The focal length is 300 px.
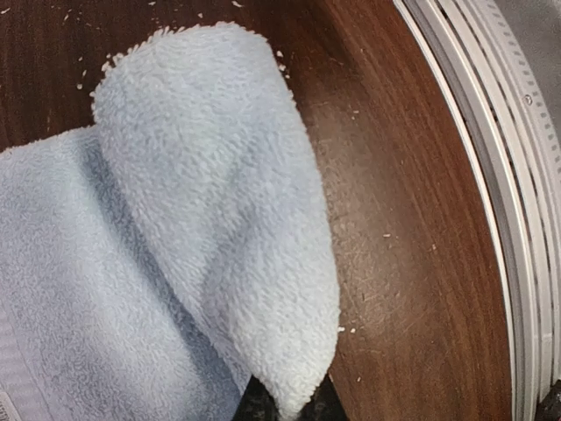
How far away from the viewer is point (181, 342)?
91 mm

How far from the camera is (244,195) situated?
7.0 cm

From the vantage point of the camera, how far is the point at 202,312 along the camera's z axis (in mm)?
77

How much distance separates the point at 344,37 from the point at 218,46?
0.115 metres

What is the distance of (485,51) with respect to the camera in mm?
184

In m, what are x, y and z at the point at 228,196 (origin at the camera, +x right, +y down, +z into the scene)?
(-0.014, -0.006, 0.070)

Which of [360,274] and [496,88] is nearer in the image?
[360,274]

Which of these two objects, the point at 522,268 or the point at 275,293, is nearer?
the point at 275,293

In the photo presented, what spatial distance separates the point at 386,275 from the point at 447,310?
0.053m

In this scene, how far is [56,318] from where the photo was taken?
0.080m

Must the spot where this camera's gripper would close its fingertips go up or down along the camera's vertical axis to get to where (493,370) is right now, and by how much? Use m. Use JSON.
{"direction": "down", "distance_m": 0.061}

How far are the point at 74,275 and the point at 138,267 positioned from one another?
0.026 meters

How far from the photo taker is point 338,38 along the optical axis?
144 mm

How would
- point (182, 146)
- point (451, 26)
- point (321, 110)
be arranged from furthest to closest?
point (451, 26)
point (321, 110)
point (182, 146)

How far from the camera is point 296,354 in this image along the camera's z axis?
7.0 cm

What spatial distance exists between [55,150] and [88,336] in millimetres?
68

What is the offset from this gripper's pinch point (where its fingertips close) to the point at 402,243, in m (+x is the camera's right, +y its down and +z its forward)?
(0.058, -0.040, 0.052)

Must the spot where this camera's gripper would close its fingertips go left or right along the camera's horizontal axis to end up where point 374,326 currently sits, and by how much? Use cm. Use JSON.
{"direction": "right", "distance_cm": 4.2}

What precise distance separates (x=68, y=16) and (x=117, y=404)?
18.8 cm

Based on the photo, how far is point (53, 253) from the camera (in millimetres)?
82

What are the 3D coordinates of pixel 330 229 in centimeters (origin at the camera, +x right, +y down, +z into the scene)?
(2.0, 0.5, 13.4)

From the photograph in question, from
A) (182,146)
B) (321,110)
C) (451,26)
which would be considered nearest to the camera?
(182,146)

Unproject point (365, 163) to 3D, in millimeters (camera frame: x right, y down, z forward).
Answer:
(38, -28, 141)

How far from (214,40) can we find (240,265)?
0.182 ft

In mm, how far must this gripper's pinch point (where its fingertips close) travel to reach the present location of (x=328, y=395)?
27

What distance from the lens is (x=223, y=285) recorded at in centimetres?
7.2

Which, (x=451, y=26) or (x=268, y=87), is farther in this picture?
(x=451, y=26)
